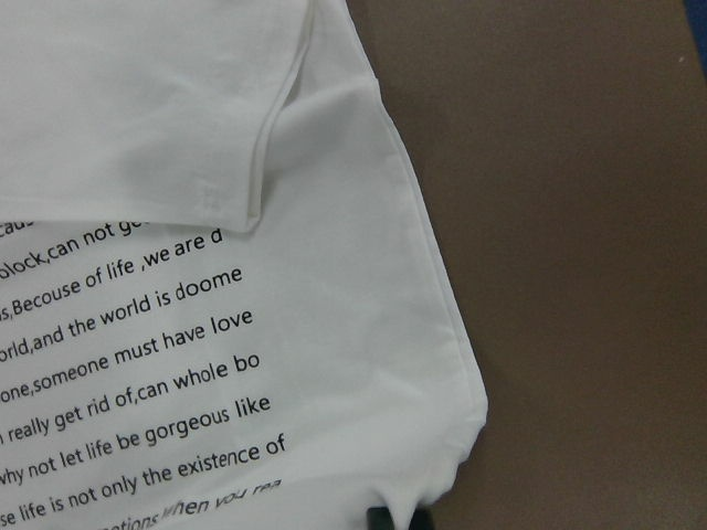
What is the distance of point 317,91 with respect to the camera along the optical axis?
25.7cm

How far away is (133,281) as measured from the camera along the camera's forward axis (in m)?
0.280

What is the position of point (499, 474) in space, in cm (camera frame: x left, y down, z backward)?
(-6.9, 10.1, -24.4)

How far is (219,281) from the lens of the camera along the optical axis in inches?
10.65

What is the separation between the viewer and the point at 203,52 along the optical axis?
10.55 inches

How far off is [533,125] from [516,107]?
12mm

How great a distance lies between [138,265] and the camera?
0.279 metres

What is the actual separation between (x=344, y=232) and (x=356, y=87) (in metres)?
0.071

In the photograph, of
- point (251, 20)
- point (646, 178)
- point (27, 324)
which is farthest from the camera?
point (27, 324)

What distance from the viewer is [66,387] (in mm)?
287

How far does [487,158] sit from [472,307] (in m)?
0.072

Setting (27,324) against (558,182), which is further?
(27,324)

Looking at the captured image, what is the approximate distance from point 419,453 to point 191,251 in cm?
15.7

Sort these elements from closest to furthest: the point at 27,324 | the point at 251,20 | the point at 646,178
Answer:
1. the point at 646,178
2. the point at 251,20
3. the point at 27,324

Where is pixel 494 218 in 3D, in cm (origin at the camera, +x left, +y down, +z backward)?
(-6.7, -2.2, -24.4)

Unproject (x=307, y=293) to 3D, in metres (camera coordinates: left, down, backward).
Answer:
(0.024, 0.015, -0.261)

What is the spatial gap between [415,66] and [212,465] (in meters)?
0.231

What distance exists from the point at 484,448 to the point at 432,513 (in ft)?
0.137

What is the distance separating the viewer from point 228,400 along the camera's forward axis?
0.883ft

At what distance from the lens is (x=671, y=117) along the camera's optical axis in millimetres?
230

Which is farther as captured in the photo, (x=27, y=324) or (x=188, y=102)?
(x=27, y=324)

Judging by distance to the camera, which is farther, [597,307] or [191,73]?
[191,73]

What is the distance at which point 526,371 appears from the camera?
24.2cm
